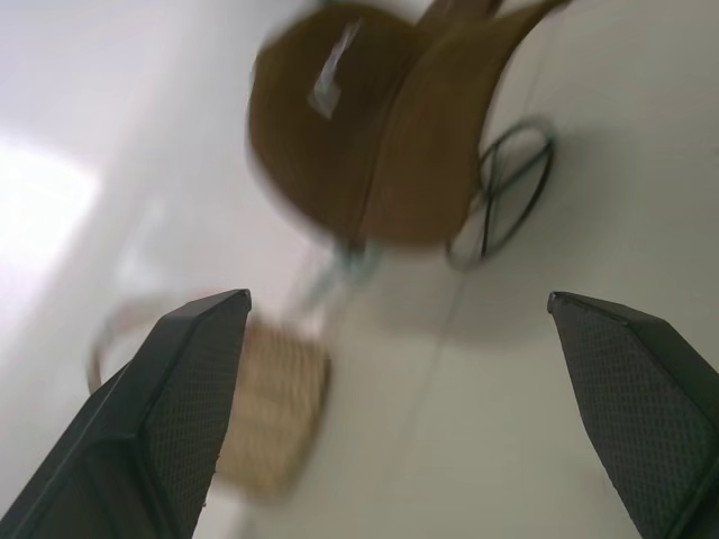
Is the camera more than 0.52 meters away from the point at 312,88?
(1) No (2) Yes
1
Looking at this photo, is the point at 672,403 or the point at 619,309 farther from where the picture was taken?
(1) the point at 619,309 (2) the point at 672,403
1
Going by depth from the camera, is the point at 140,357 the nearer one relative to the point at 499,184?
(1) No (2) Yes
2
